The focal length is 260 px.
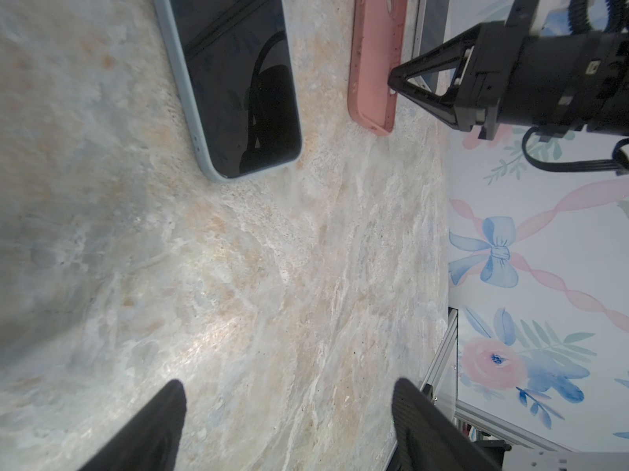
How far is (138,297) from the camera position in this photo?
0.375ft

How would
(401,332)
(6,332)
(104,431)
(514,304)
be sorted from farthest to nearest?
(514,304) > (401,332) > (104,431) > (6,332)

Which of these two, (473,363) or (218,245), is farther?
(473,363)

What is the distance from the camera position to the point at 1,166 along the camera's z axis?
0.257ft

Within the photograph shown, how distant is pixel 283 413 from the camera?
0.661 ft

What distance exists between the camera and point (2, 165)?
7.8 cm

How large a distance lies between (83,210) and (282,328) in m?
0.139

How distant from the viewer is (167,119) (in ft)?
0.390

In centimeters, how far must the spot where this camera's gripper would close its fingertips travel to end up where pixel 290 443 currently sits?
16.0

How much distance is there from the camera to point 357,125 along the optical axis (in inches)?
9.76

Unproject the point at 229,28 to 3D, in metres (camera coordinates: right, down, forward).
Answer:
(-0.043, -0.097, 0.131)

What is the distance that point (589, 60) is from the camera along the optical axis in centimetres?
19.3

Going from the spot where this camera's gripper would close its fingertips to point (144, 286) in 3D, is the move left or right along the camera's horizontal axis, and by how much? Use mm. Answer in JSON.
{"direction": "left", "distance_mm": 70}

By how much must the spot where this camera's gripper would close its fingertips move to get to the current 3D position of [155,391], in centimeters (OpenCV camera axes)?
(-7.0, 2.0, 3.1)

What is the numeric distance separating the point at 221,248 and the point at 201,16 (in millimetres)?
105

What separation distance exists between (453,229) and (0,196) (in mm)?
654

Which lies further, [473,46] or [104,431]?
[473,46]

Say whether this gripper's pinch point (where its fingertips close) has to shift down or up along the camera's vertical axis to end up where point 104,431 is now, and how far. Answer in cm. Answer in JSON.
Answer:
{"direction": "down", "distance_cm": 2.9}

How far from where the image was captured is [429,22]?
13.04 inches

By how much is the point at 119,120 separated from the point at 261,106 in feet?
0.237

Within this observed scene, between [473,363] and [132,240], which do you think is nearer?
[132,240]

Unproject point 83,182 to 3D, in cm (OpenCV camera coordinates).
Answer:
(-9.1, -2.0, 9.5)

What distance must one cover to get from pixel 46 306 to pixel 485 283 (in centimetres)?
69.1

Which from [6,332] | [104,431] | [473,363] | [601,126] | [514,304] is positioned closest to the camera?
[6,332]

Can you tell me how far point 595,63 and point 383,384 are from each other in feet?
1.119

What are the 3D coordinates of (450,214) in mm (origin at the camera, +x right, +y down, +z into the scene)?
(284, -41, 593)

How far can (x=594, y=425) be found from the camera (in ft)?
1.889
